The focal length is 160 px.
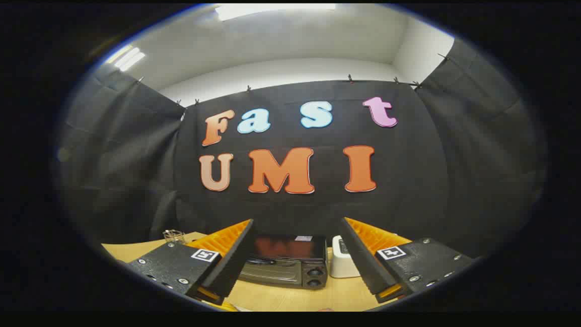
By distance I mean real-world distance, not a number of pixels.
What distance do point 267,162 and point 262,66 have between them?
1.873 m

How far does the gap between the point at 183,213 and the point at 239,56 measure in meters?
2.341

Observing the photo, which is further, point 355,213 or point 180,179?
point 180,179

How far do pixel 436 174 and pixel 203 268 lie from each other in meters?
1.112

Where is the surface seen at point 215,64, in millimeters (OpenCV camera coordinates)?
(-1168, -1724, 1870)

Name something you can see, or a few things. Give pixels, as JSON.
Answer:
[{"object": "light wooden tabletop", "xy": [294, 296]}, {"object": "toaster oven", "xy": [286, 261]}]

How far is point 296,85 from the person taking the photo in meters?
1.007

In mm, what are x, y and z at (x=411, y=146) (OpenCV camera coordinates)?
(694, -112, 764)

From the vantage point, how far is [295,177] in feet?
2.912

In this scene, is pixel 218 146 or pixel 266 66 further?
pixel 266 66

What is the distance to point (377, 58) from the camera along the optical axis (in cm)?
175.0

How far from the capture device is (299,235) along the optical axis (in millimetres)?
826

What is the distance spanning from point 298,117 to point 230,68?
1950 mm

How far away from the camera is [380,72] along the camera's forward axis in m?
1.726

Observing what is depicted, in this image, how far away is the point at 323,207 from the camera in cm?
82.7

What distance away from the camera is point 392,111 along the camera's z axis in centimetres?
82.8

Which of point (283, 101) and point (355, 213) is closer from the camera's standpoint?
point (355, 213)

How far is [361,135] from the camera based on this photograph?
846 millimetres
